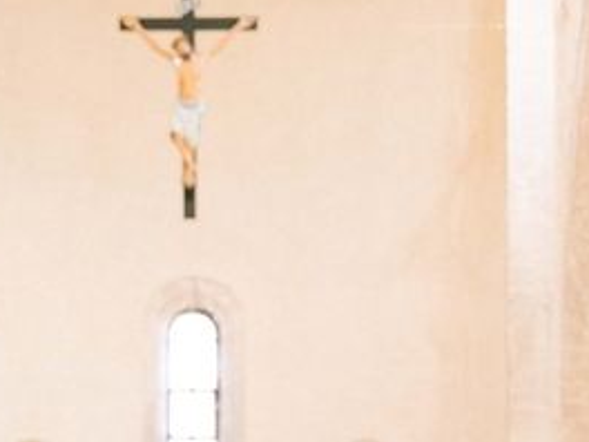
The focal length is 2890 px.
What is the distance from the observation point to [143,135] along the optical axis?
75.3 feet

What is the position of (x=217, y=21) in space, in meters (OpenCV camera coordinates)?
(-0.55, -1.42, 20.50)

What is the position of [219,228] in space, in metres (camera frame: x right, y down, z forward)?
(-0.59, 0.06, 22.94)

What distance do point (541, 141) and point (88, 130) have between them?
4.17 meters

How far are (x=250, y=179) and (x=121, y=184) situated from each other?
3.37 ft

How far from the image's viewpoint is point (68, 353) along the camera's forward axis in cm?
2260

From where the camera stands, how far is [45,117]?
22.8 metres

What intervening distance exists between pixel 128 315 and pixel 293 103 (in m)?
2.13

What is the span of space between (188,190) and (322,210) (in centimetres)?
239

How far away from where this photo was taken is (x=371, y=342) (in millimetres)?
22613

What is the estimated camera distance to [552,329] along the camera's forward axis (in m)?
20.2

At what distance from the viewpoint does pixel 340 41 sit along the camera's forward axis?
74.9ft

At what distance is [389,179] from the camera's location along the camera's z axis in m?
22.7

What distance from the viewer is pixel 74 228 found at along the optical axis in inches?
894

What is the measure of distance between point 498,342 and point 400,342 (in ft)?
5.75

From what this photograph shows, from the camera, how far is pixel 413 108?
888 inches

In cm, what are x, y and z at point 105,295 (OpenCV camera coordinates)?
(-149, 59, 2280)

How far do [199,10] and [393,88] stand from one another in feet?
5.43
